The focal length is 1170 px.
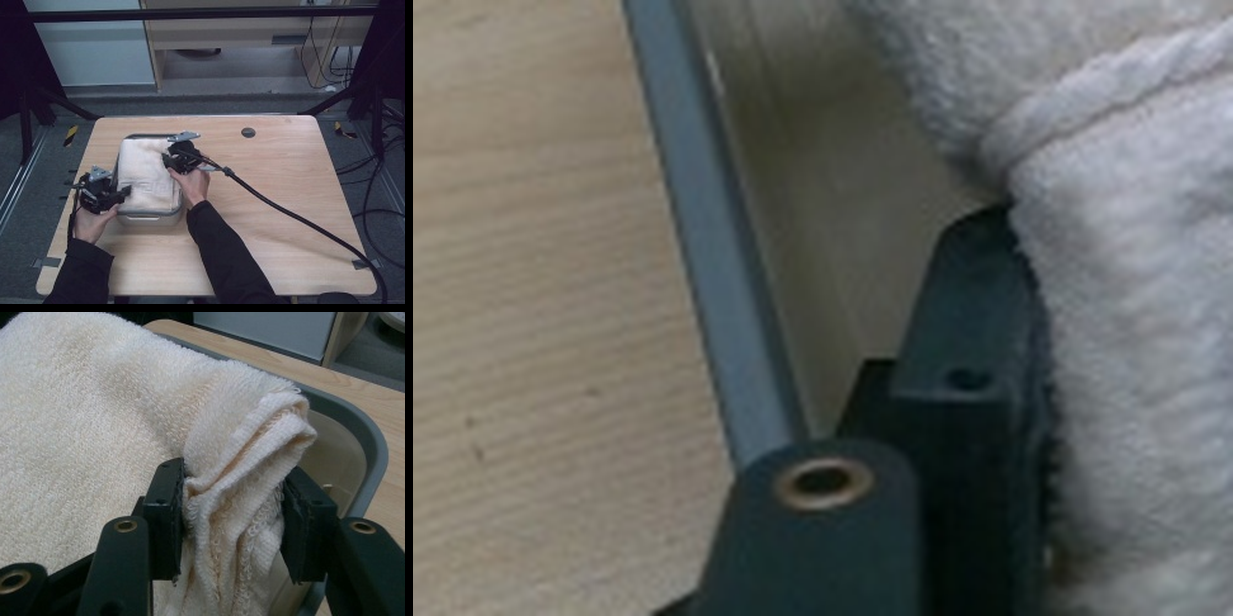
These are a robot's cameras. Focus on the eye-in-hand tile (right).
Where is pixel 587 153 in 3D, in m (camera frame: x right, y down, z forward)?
(-0.041, -0.028, 0.220)

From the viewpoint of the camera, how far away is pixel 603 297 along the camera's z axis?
205mm

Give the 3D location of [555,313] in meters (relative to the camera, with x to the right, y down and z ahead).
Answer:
(-0.042, 0.000, 0.205)

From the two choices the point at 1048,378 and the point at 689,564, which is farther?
the point at 689,564

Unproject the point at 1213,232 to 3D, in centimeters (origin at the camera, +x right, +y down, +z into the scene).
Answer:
(3.1, -0.6, 9.0)

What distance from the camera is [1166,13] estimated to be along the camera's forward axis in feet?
0.291

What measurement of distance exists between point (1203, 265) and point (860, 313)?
0.353 feet

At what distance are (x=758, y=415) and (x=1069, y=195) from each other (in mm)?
30

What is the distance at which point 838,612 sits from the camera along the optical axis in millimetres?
62

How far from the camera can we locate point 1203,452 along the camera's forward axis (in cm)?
8.9

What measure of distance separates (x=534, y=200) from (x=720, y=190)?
5.42 inches

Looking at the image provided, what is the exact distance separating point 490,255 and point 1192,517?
0.152 meters

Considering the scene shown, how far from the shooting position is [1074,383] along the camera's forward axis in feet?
0.301

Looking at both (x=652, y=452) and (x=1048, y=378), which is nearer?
(x=1048, y=378)

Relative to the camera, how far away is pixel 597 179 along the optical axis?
21.7 cm

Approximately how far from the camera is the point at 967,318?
87 mm

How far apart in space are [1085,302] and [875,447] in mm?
25

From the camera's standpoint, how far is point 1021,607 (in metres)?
0.080

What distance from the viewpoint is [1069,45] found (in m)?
0.090
